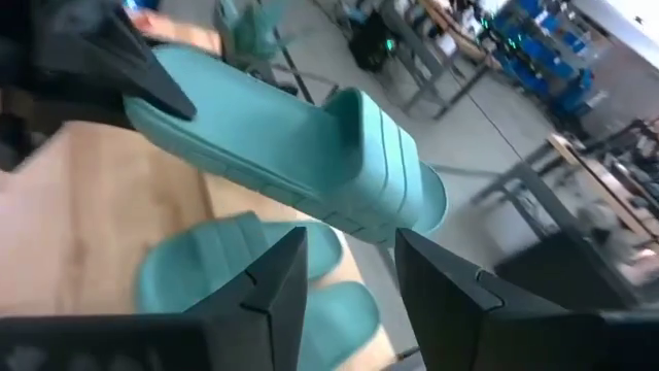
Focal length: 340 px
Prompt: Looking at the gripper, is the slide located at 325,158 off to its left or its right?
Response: Left.

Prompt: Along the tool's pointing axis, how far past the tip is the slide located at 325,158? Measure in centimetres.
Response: 12.4 centimetres.

